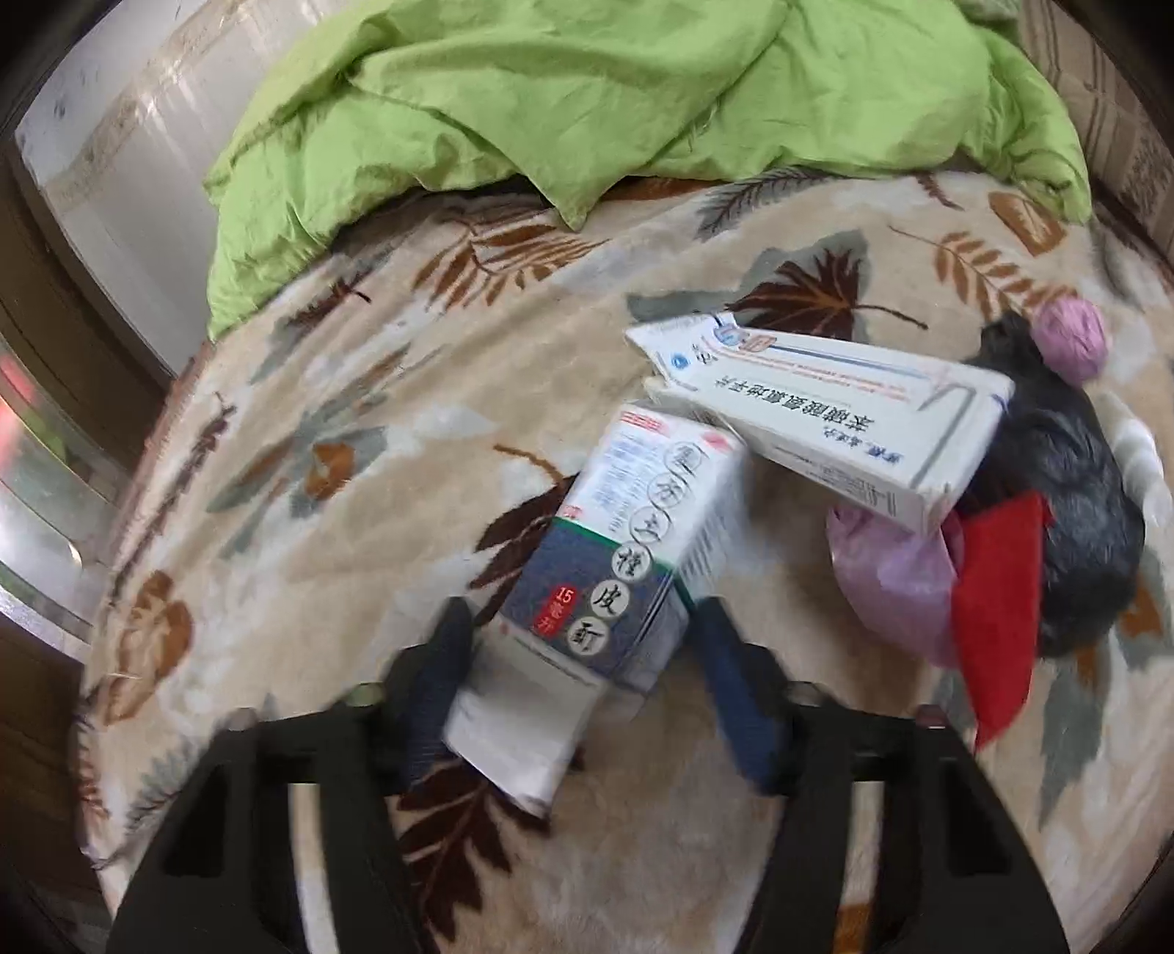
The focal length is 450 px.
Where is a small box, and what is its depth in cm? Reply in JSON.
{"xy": [637, 541], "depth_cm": 11.0}
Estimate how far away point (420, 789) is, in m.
0.109
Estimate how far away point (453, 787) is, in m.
0.109
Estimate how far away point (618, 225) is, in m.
0.267
